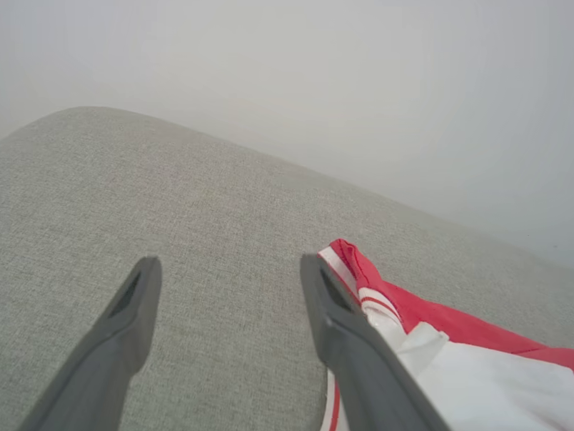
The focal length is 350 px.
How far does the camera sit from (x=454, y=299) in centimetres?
30.4

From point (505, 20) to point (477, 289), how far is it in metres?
0.399

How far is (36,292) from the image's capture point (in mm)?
191

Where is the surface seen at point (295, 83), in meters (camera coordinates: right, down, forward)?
(0.013, -0.212, 0.564)

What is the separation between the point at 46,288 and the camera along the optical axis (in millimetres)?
195

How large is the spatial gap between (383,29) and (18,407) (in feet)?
1.903

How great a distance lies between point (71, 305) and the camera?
194mm

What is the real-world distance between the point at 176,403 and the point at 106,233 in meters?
0.129

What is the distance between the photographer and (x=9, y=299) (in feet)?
0.598

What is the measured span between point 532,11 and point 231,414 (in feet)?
1.977

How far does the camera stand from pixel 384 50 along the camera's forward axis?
534 millimetres

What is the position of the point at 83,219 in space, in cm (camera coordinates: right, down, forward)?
(-15.2, 0.3, 24.4)

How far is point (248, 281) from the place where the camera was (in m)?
0.251

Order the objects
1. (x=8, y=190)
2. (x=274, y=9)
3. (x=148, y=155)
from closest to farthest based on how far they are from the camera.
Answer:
(x=8, y=190) → (x=148, y=155) → (x=274, y=9)

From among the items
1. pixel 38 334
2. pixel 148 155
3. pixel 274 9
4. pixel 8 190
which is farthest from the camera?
pixel 274 9

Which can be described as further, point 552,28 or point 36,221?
point 552,28

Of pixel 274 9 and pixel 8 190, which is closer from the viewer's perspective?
pixel 8 190

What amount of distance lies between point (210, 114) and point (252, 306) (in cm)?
44.4

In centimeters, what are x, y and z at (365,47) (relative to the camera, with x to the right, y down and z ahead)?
(11.5, -24.8, 53.1)

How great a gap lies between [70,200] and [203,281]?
0.419 feet

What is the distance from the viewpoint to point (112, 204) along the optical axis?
267 mm

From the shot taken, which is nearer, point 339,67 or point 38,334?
point 38,334

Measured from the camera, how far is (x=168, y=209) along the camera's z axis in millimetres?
282
